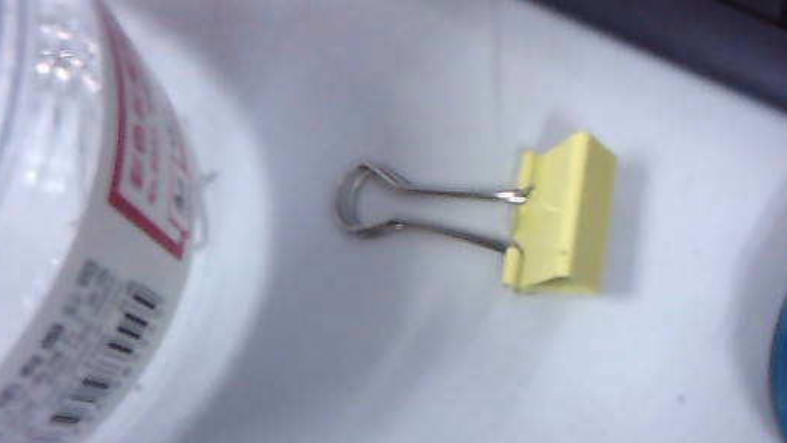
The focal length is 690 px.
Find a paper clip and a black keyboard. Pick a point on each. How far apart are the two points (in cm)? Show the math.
Paper clip: pixel (552, 252), depth ≈ 11.4 cm
Black keyboard: pixel (775, 17), depth ≈ 11.5 cm
Offset across the image ≈ 5.4 cm
Depth offset = 11.5 − 11.4 = 0.1 cm
Straight-line distance = √(offset across the image² + depth offset²) = √(5.4² + 0.1²) = 5.4 cm
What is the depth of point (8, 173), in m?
0.07
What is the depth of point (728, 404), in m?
0.12
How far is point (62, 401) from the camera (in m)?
0.10
